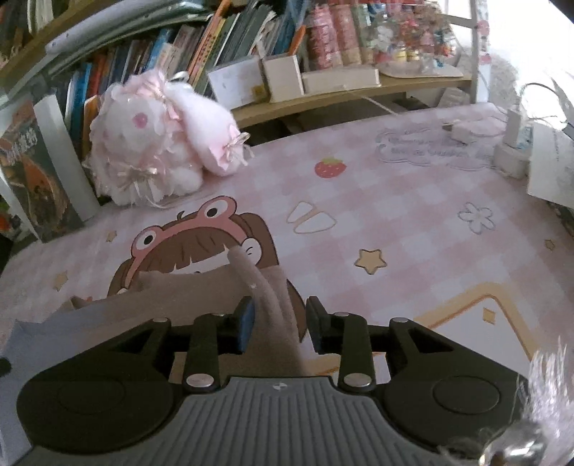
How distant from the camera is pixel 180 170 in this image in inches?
12.00

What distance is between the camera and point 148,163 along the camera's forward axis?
29.0 cm

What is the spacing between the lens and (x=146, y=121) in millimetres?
258

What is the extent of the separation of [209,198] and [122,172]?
0.419 ft

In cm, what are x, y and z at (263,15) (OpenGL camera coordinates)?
(-2.2, 34.7, -30.8)

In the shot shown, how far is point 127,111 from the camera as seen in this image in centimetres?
25.1

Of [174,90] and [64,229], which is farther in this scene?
[64,229]

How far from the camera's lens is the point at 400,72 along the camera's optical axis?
368 mm

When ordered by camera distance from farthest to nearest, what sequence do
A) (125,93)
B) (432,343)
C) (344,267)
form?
(125,93) → (344,267) → (432,343)

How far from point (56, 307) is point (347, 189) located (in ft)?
1.286

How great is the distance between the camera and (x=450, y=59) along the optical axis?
1.130ft

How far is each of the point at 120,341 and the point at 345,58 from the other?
476mm

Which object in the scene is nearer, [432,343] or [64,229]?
[432,343]

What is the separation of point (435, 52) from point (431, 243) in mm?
397

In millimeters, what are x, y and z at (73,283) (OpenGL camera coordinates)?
(-273, -60, -278)

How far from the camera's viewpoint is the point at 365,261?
0.210 m

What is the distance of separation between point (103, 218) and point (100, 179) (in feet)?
0.206

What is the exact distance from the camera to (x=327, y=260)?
0.219m

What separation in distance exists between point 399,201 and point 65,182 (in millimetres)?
453

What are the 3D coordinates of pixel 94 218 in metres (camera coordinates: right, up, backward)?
(-0.300, 0.034, -0.366)

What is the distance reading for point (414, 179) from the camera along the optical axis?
259mm

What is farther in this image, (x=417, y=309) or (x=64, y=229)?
(x=64, y=229)

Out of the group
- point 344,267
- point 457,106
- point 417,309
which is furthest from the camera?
point 457,106
